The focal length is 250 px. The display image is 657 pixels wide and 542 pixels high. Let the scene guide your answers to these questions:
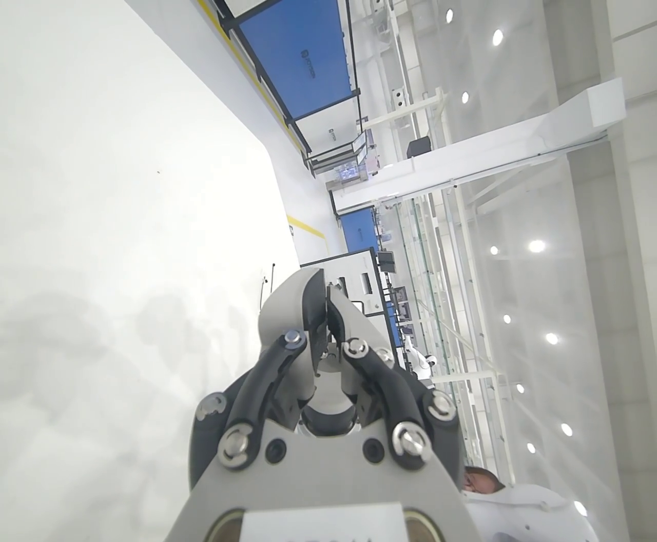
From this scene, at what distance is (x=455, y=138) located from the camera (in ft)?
12.759

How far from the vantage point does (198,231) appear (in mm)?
333

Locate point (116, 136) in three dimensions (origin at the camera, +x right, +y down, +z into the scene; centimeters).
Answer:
(-22.1, -16.1, 24.0)

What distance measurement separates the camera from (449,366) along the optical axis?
4929 millimetres

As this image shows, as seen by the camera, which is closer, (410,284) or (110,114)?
(110,114)

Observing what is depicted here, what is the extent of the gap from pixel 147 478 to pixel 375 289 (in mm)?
1055

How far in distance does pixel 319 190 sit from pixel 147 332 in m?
3.682

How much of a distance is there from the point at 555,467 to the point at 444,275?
3.452 meters

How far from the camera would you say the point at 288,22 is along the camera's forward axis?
168.9 cm

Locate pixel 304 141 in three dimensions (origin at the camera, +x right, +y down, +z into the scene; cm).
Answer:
(-26.0, -193.3, 307.7)

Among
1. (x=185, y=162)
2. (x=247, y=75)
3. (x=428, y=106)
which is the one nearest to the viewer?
(x=185, y=162)

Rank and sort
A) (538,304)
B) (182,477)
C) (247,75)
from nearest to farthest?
(182,477) < (247,75) < (538,304)

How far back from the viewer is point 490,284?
4.057 m

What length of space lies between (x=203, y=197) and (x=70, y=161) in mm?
167

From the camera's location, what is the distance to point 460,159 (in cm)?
284.1

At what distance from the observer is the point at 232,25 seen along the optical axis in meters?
1.624

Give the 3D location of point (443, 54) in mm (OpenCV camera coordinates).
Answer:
(1923, -3755, 3612)

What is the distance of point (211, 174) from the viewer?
0.387 metres

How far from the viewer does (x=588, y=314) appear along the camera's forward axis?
99.59 inches

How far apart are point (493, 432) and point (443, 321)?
2286 mm

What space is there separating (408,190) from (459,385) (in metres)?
3.934

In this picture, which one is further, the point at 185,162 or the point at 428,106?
the point at 428,106

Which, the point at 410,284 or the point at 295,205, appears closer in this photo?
the point at 295,205
